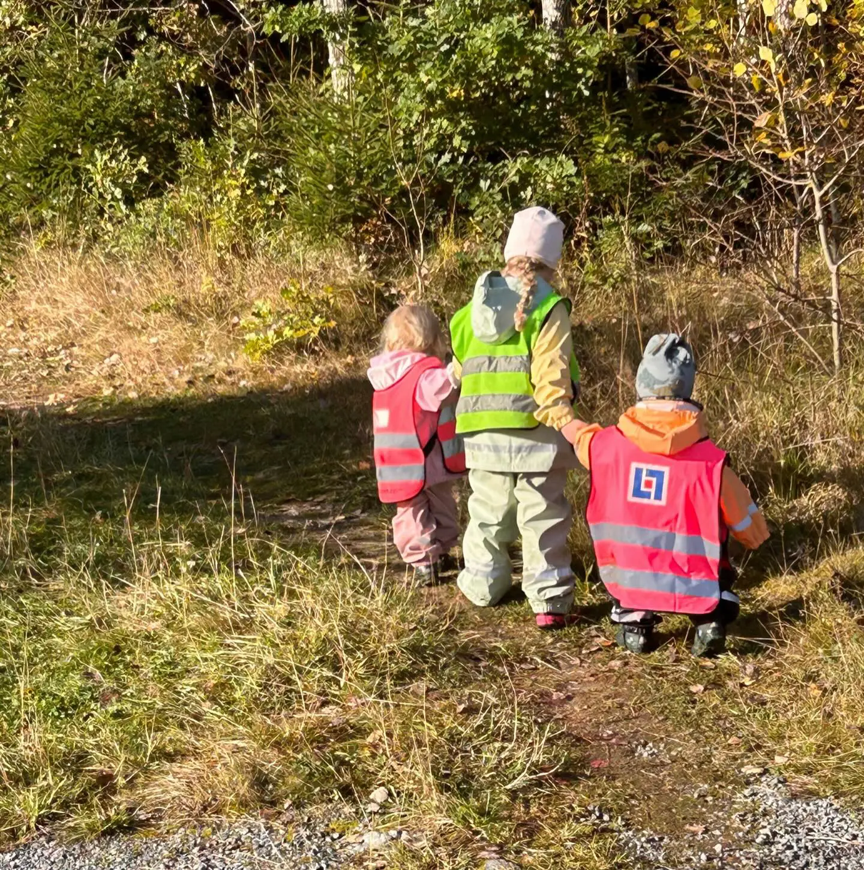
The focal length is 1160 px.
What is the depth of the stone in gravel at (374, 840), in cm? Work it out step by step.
Endpoints: (362, 840), (390, 840)
Real size ≈ 8.7 cm
Apparent size = 390 − 362 = 28 px
Distance = focal length × real size / apparent size = 1160 × 8.7 / 28 = 360.4 cm
